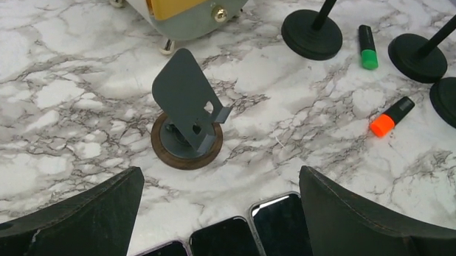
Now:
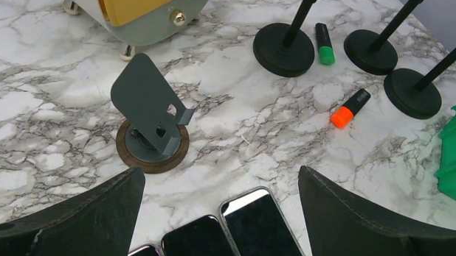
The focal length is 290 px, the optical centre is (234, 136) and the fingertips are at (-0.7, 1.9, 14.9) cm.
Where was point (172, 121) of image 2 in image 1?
[208, 119]
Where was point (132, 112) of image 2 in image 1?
[170, 107]
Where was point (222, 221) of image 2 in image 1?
[251, 224]
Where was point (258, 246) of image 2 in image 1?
[286, 253]
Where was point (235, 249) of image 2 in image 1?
[263, 254]
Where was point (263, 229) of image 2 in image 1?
[293, 235]
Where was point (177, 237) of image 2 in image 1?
[205, 236]
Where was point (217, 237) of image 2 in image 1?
[245, 239]
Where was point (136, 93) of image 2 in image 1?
[176, 88]
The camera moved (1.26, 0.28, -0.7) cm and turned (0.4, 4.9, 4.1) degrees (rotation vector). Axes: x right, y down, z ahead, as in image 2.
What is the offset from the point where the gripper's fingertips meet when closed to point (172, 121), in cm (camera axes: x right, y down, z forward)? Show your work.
Same point in image 1: (208, 119)
Lens distortion: small
Corrected for the turn = (208, 119) rotated by (-0.4, -4.9, -4.1) degrees = (182, 124)
Shift in x = 182 - 172 = 10 px
Pixels from centre = 182 - 234 = -52 px
Depth = (focal length * move right - pixels from centre * move ahead) / shift = (290 * 1.26 - (-52) * (-0.7)) / 10 = (365.4 - 36.4) / 10 = 329 / 10 = 32.9 cm
Right of the camera = (x - centre x) * depth / focal length = (172 - 234) * 32.9 / 290 = -7.0 cm
Down from the camera = (y - centre y) * depth / focal length = (121 - 136) * 32.9 / 290 = -1.7 cm
From the fingertips = (right, down, depth) - fingertips = (-7.0, -1.7, 32.9) - (-0.7, 1.9, 14.9) = (-6.3, -3.6, 18.0) cm
Would closing now pinch that exact spot? no
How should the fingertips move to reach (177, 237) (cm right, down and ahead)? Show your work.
Same point in image 1: (205, 236)
Lens distortion: small
Corrected for the turn = (205, 236) rotated by (-0.4, -4.9, -4.1) degrees = (187, 242)
Shift in x = 187 - 177 = 10 px
Pixels from centre = 187 - 234 = -47 px
Depth = (focal length * move right - pixels from centre * move ahead) / shift = (290 * 1.26 - (-47) * (-0.7)) / 10 = (365.4 - 32.9) / 10 = 332.5 / 10 = 33.2 cm
Right of the camera = (x - centre x) * depth / focal length = (177 - 234) * 33.2 / 290 = -6.5 cm
Down from the camera = (y - centre y) * depth / focal length = (237 - 136) * 33.2 / 290 = 11.6 cm
From the fingertips = (right, down, depth) - fingertips = (-6.5, 11.6, 33.2) - (-0.7, 1.9, 14.9) = (-5.8, 9.7, 18.3) cm
Would closing now pinch that exact spot? no
